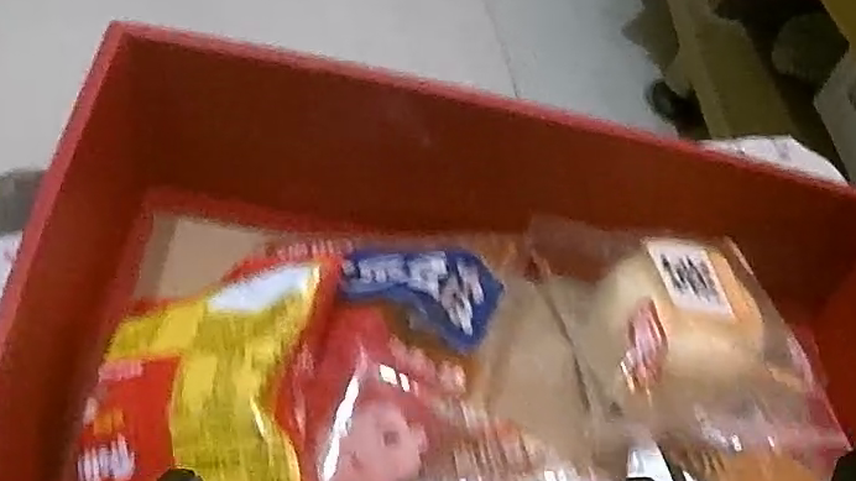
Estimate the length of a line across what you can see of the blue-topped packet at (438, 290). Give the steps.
Physical size ≈ 4.8 cm
Edges: (354, 250), (493, 317)
Size in pixels = √((493 − 354)² + (317 − 250)²) = 154 px
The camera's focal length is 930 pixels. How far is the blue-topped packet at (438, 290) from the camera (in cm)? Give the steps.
Distance from the camera = focal length × physical size ÷ size in pixels = 930 × 4.8 ÷ 154 = 29.0 cm
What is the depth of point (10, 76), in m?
0.73
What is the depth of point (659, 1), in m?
1.01
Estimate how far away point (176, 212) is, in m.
0.31
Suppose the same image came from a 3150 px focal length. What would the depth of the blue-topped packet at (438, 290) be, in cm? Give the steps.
Distance from the camera = focal length × physical size ÷ size in pixels = 3150 × 4.8 ÷ 154 = 98.2 cm
